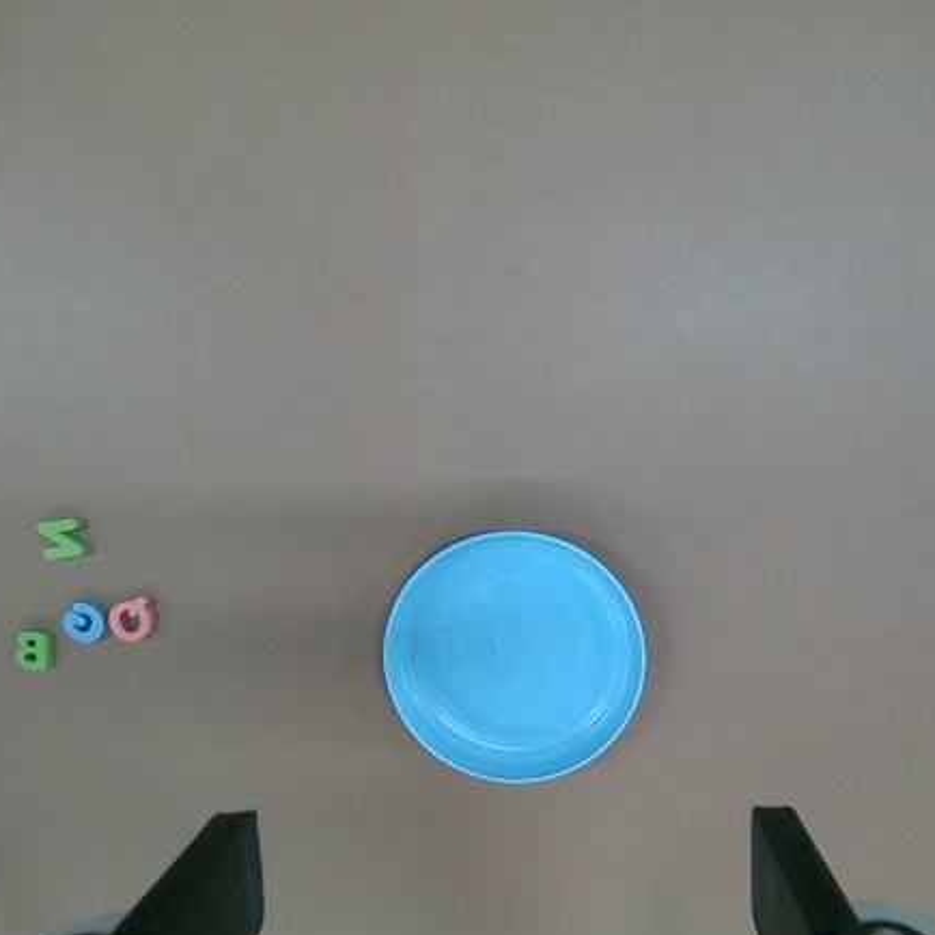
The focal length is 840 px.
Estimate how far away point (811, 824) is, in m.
0.666
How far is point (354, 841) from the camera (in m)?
0.681
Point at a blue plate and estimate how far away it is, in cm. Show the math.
Pixel: (515, 647)
Edge pixels: (384, 657), (645, 657)
Size in pixels = 645 - 384 = 261 px
Actual size ≈ 19.7 cm
Depth = focal length · actual size / size in pixels = 840 · 19.7 / 261 = 63.4 cm
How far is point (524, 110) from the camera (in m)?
0.591
